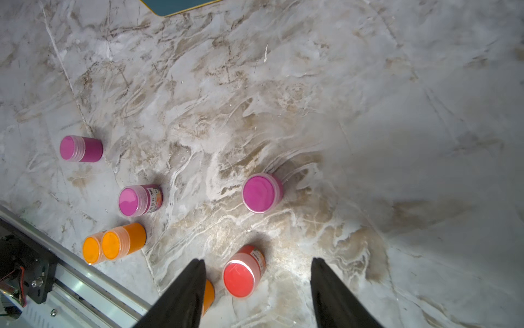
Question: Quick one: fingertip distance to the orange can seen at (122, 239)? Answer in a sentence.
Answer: The gap is 19.7 cm.

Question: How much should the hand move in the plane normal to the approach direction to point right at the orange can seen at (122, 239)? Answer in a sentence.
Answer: Move 15.7 cm to the left and 8.0 cm down.

